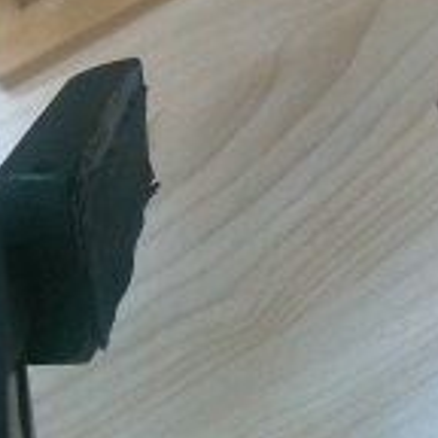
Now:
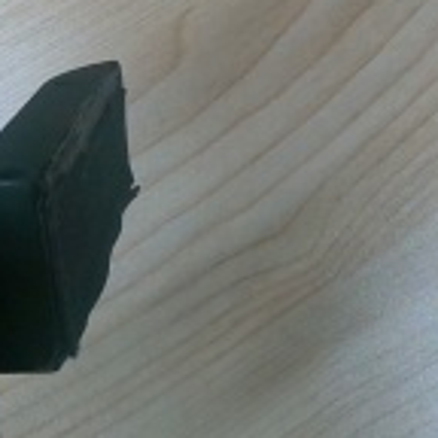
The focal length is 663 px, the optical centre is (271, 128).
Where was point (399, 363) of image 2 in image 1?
[318, 409]
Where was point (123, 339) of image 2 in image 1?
[93, 381]
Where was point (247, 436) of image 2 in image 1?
out of view
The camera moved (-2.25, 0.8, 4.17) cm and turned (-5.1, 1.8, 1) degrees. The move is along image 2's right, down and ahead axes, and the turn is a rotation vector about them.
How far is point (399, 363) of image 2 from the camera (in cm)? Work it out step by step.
In image 1: (318, 409)
Lens distortion: small
Without the rotation = (318, 409) rotated by (5.1, -1.8, -1) degrees = (300, 341)
Parallax in x = 300 - 399 = -99 px
Pixels from centre = 300 - 271 = 29 px
Depth = (focal length * move right - pixels from centre * move ahead) / parallax = (663 * (-2.25) - 29 * 4.17) / (-99) = (-1491.75 - 120.93) / (-99) = -1612.68 / (-99) = 16.3 cm
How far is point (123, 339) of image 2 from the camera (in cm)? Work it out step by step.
In image 1: (93, 381)
Lens distortion: small
Without the rotation = (93, 381) rotated by (5.1, -1.8, -1) degrees = (80, 320)
Parallax in x = 80 - 123 = -43 px
Pixels from centre = 80 - 271 = -191 px
Depth = (focal length * move right - pixels from centre * move ahead) / parallax = (663 * (-2.25) - (-191) * 4.17) / (-43) = (-1491.75 - (-796.47)) / (-43) = -695.28 / (-43) = 16.2 cm
